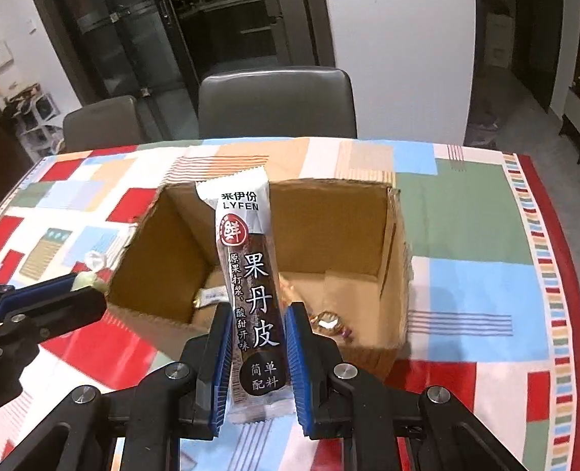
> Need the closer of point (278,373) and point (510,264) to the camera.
point (278,373)
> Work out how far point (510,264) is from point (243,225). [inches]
15.5 inches
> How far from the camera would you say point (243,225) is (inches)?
5.0 inches
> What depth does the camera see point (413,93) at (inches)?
46.6 inches
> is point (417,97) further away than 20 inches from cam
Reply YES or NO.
YES
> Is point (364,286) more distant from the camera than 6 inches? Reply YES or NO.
YES
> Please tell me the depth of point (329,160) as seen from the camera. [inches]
21.3 inches
